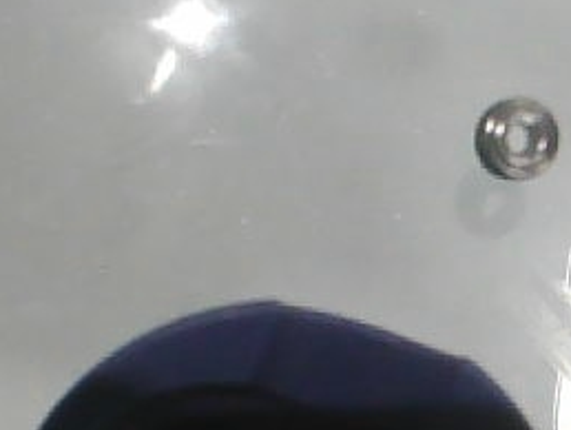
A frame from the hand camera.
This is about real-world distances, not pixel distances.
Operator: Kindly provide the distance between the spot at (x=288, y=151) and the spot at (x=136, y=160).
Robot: 2.4 cm
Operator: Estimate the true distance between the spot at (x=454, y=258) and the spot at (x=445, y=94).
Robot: 2.6 cm
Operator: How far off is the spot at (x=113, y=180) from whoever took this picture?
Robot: 16.7 cm
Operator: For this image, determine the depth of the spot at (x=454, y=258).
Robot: 17.2 cm
